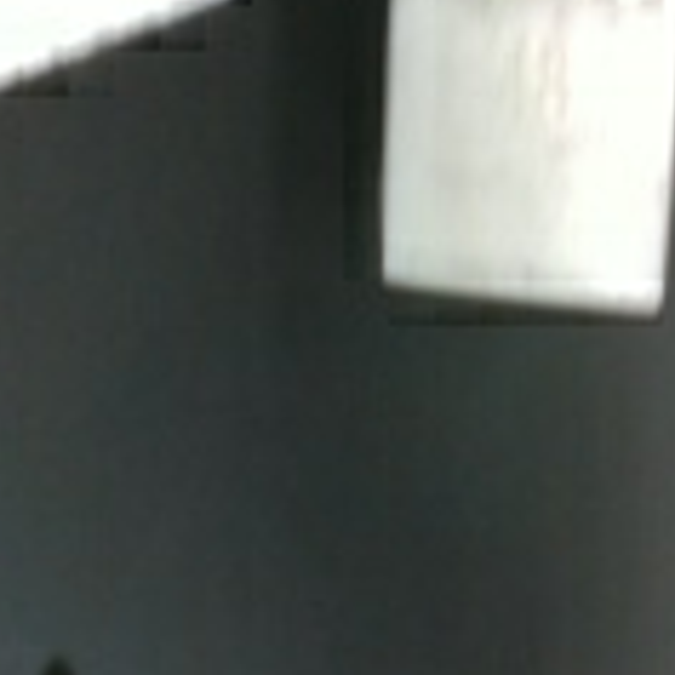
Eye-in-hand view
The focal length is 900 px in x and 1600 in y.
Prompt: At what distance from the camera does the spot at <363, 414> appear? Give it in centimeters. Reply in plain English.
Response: The spot at <363, 414> is at a depth of 12.8 cm.

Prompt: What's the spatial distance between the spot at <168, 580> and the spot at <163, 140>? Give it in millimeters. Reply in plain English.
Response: Straight-line distance, the spot at <168, 580> to the spot at <163, 140>: 36 mm.

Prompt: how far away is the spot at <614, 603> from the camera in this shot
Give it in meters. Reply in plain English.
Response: The camera sees the spot at <614, 603> at a depth of 0.131 m.

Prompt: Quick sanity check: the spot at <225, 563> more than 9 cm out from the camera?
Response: yes

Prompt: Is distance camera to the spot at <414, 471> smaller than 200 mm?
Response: yes

